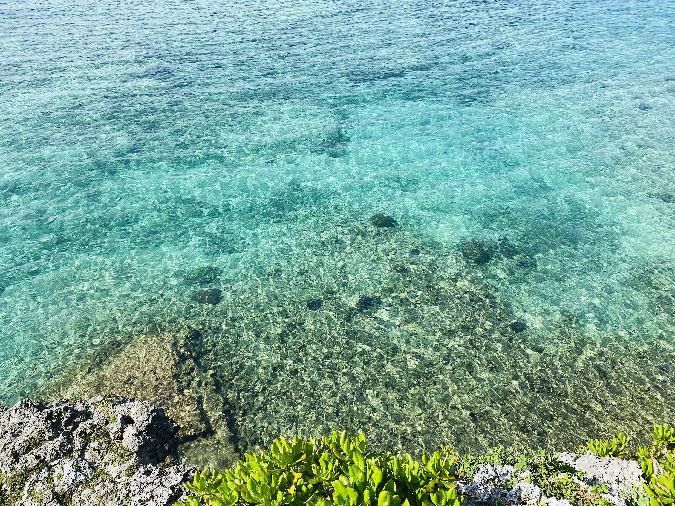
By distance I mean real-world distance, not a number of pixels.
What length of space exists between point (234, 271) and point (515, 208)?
9.34m

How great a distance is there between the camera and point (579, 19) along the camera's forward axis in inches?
1258

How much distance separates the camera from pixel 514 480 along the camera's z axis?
6.14 metres

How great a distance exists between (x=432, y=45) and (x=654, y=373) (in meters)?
23.7

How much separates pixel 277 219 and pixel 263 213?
61 cm

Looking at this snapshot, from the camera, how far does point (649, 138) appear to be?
59.8 ft

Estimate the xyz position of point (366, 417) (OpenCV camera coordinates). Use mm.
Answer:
(569, 3247, 9087)

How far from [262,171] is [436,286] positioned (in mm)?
8676

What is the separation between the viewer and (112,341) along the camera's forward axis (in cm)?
1075

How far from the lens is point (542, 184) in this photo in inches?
642

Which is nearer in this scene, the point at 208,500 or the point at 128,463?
the point at 208,500

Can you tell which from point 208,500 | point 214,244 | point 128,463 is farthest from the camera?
point 214,244

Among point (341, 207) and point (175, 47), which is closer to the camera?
point (341, 207)

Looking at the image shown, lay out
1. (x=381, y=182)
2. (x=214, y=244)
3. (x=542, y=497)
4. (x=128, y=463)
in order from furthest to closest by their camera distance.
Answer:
(x=381, y=182) > (x=214, y=244) > (x=128, y=463) > (x=542, y=497)

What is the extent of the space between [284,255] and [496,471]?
8.68m

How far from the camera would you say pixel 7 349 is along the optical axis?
10791 mm

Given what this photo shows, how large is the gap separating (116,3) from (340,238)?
3552 cm

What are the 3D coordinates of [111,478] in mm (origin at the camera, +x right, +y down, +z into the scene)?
(-3249, 3237, 6610)

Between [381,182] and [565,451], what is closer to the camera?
[565,451]

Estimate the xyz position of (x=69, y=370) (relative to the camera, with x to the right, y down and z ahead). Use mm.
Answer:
(-5914, 2578, 10120)

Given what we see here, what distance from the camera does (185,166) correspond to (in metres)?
17.7

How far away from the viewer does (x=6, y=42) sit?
2843 cm

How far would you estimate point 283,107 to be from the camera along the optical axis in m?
21.5
